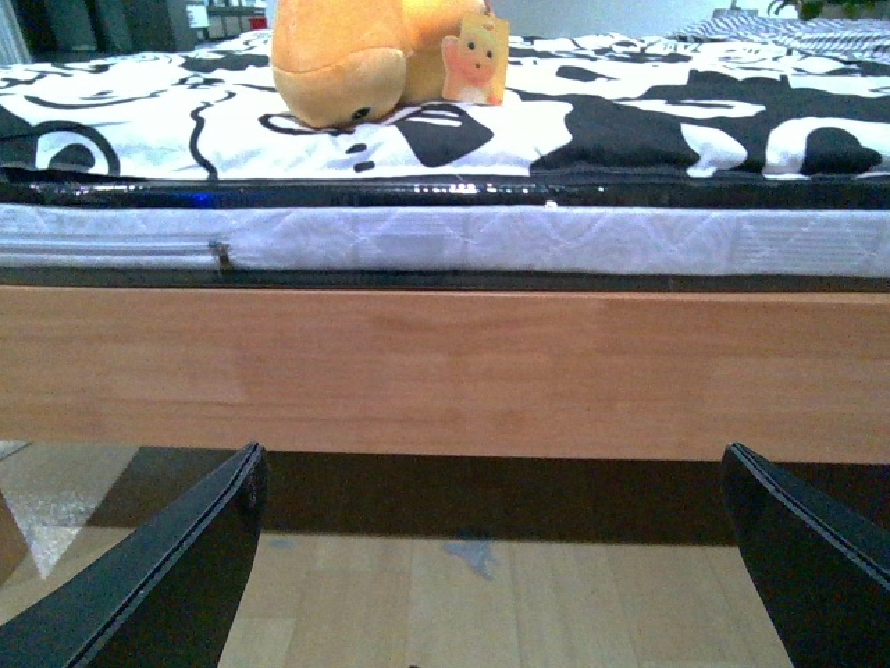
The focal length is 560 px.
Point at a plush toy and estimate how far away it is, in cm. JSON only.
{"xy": [351, 61], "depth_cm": 40.0}
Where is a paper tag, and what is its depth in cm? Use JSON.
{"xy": [477, 54], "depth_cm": 44.2}
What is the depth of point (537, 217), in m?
0.39
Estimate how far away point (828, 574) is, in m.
0.07
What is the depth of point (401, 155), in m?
0.41
